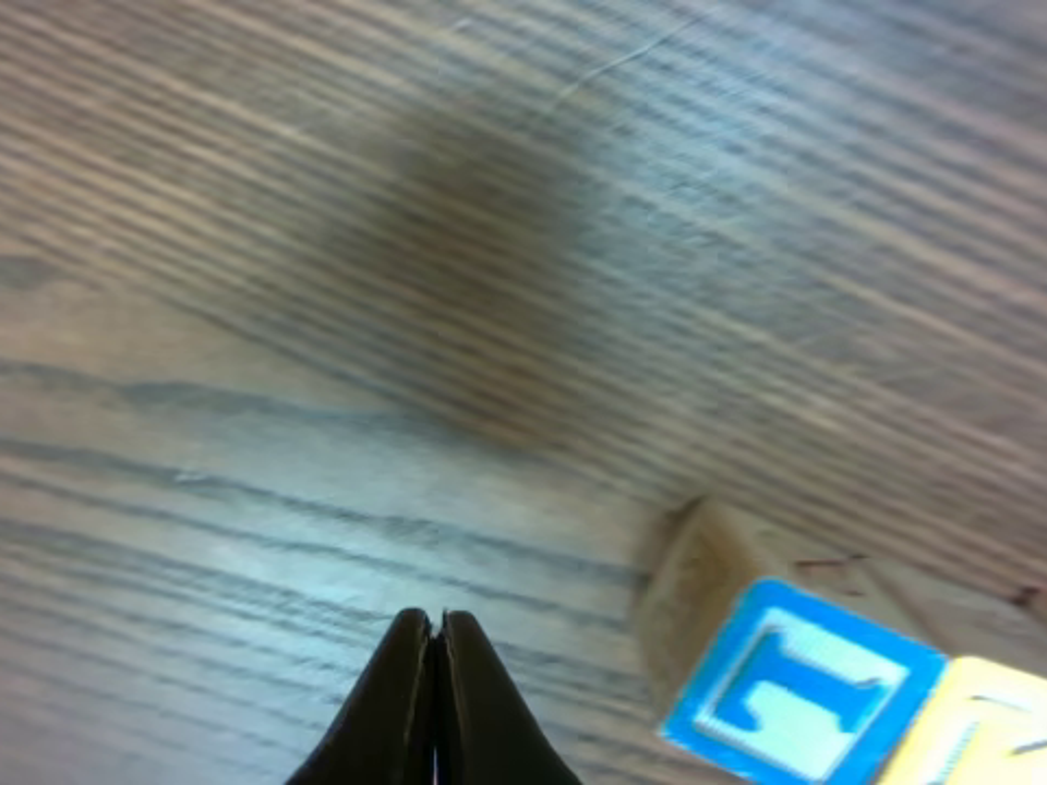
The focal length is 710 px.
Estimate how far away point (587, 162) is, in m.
0.116
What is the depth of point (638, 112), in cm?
11.3
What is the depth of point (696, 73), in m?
0.111
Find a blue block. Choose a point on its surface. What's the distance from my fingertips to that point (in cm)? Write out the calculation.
Where the fingertips would meet: pixel (431, 649), depth: about 9.5 cm
Blue block: pixel (810, 687), depth: about 10.0 cm
Forward = object depth - fingertip depth = 10.0 - 9.5 = 0.5 cm
Right of the fingertips: about 5.4 cm
Down from the fingertips: about 0.8 cm
Total distance = sqrt(forward^2 + right^2 + down^2) = sqrt(0.5^2 + 5.4^2 + 0.8^2) = 5.5 cm
